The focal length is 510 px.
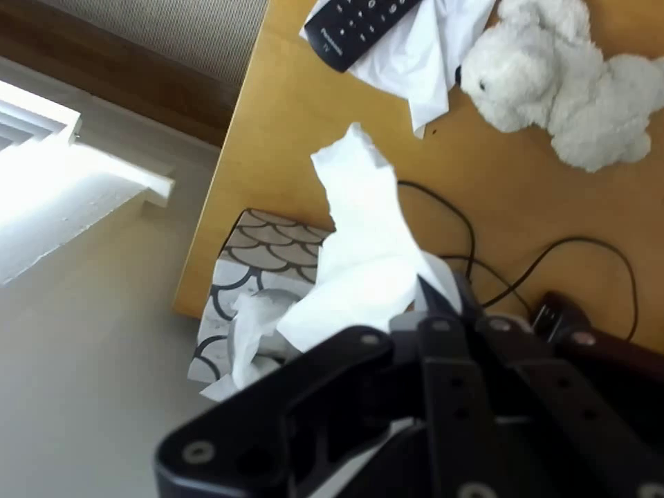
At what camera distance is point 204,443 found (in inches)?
3.45

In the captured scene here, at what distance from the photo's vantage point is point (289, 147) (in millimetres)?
478

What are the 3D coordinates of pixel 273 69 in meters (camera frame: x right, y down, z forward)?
(-0.052, -0.159, 0.453)

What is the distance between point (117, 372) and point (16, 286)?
11.6 cm

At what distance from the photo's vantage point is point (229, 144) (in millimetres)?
477

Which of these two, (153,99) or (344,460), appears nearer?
(344,460)

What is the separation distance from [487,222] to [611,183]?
0.411 ft

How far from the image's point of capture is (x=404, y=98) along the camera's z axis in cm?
46.1

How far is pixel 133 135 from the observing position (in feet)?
3.57

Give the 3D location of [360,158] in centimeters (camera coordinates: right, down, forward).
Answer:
(1.0, -3.3, 18.4)

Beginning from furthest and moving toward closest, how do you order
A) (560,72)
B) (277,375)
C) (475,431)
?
(560,72), (277,375), (475,431)

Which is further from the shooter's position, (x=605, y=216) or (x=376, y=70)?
(x=605, y=216)

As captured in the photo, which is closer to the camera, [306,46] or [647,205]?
[306,46]

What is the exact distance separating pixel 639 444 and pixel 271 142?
0.43 m

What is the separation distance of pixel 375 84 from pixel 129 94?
37.03 inches

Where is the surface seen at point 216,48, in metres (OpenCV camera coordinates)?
(-0.262, -0.459, 1.167)

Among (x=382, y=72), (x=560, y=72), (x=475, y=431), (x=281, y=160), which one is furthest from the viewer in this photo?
(x=281, y=160)

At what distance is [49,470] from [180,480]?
358 mm

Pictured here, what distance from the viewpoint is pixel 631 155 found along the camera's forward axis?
45.2 centimetres

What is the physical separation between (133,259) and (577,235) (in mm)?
532

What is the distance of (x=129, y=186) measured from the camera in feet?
2.43

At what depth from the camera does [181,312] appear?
0.54m

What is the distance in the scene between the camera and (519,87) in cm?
39.5
